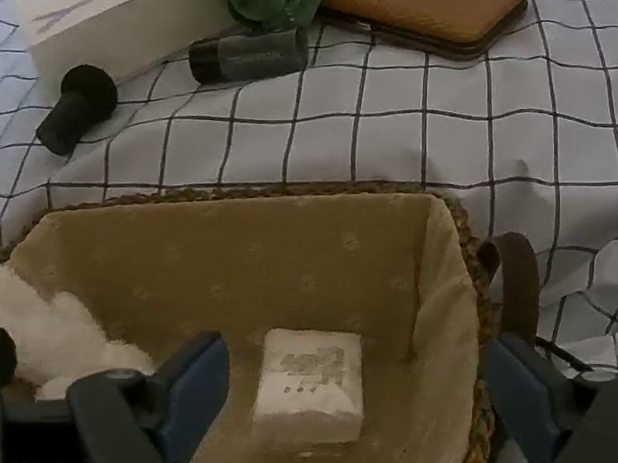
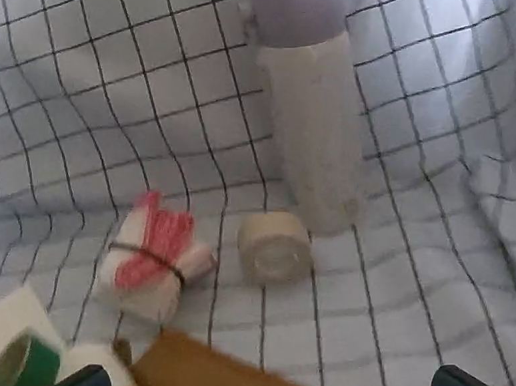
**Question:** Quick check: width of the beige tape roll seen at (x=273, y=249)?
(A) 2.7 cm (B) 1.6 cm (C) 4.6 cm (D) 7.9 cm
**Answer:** (C) 4.6 cm

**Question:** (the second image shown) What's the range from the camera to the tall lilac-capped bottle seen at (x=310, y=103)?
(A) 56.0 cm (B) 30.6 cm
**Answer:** (B) 30.6 cm

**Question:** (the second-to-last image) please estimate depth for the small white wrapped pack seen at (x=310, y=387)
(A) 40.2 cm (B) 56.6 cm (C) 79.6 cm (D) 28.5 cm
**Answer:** (D) 28.5 cm

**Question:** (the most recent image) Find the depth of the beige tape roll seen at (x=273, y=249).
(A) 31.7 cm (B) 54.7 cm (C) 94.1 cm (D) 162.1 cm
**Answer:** (A) 31.7 cm

